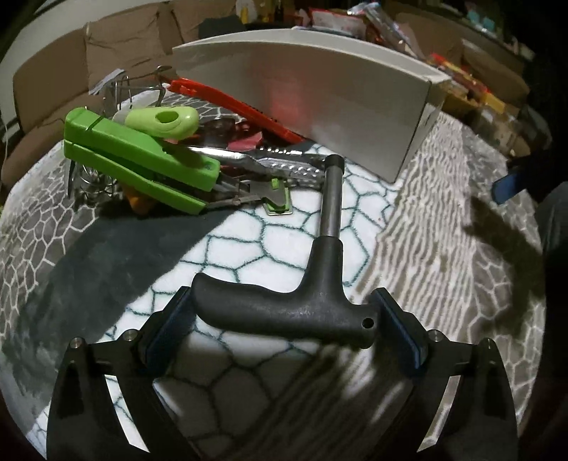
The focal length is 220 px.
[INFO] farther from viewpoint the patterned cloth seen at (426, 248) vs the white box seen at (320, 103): white box
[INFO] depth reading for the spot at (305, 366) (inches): 3.7
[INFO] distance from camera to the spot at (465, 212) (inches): 6.5
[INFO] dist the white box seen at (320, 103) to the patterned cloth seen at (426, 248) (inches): 6.0
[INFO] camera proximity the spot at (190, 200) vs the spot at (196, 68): spot at (190, 200)
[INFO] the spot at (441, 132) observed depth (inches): 11.2
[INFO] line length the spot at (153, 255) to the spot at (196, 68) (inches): 11.6
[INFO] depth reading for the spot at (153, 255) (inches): 4.9
